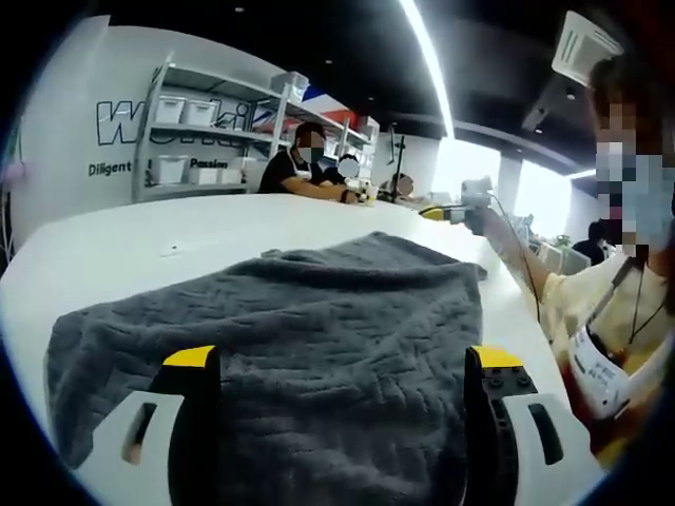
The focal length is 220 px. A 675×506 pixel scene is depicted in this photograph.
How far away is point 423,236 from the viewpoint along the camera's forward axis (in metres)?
0.707

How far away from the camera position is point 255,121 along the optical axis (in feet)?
8.328

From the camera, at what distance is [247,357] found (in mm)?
136

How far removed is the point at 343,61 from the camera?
2395 millimetres

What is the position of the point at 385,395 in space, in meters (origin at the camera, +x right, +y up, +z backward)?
(0.030, -0.097, -0.127)

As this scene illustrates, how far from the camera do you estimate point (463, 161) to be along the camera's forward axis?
4.663 m

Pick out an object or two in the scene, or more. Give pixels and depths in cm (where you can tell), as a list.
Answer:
- white table [137,248]
- dark grey towel [317,327]: 17.8 cm

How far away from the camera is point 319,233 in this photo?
523mm

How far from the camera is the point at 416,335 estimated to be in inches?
7.60

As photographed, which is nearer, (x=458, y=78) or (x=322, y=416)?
(x=322, y=416)

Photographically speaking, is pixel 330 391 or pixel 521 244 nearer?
pixel 330 391

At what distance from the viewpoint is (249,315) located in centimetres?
16.8

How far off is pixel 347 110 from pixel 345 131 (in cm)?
156.5

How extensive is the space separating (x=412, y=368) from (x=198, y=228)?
478 millimetres

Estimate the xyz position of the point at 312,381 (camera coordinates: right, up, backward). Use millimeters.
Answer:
(-19, -85, -130)

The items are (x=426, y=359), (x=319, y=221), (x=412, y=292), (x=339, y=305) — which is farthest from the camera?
(x=319, y=221)

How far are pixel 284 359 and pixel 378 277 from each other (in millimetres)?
163

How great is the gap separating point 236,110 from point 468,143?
5147mm
